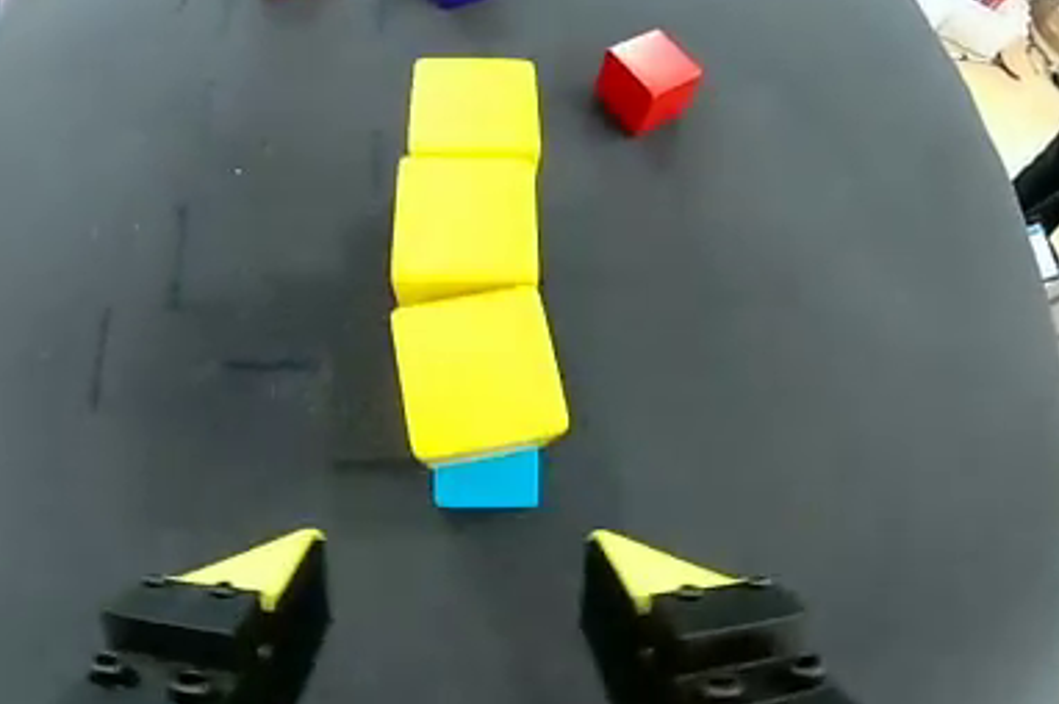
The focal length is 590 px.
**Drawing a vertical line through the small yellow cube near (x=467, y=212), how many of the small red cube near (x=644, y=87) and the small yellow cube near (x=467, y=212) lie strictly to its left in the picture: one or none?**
None

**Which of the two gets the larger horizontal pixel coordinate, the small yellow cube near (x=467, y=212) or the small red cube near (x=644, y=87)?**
The small red cube

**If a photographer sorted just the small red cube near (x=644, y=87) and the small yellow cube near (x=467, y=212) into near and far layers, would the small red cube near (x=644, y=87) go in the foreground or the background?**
The background

